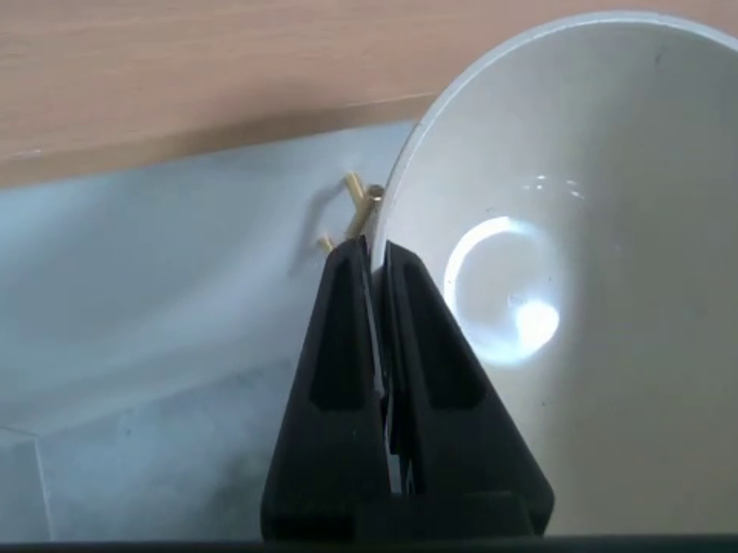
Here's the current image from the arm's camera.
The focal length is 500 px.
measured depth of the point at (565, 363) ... 0.18 m
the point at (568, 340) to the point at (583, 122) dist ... 0.08 m
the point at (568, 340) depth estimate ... 0.18 m
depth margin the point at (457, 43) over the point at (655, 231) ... 0.05 m
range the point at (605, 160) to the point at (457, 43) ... 0.10 m
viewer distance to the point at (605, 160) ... 0.17 m
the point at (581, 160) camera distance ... 0.17 m
